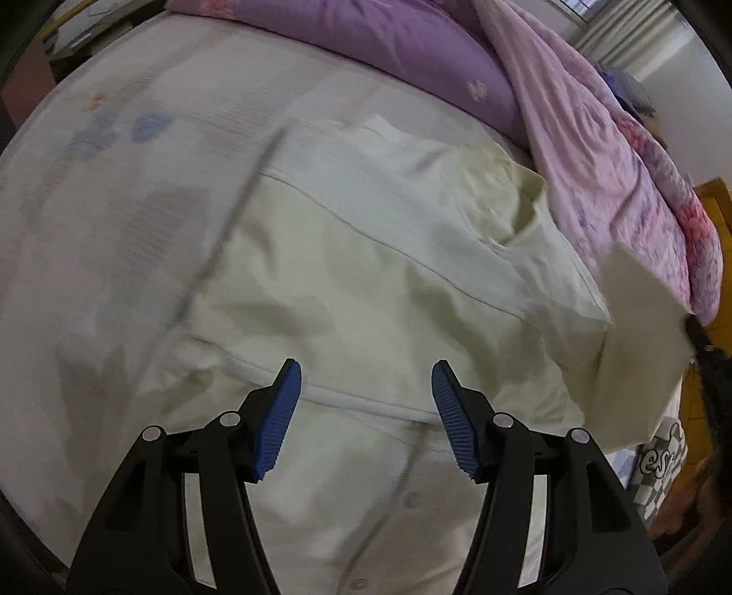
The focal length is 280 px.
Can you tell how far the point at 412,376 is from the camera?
24.4 centimeters or so.
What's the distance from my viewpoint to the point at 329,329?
Approximately 23.1 centimeters.
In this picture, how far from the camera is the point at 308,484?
It's 19.1 centimeters away.
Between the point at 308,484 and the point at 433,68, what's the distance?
Just about 54.5 centimeters.
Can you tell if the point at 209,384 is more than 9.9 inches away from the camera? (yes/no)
no
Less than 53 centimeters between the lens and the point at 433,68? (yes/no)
yes
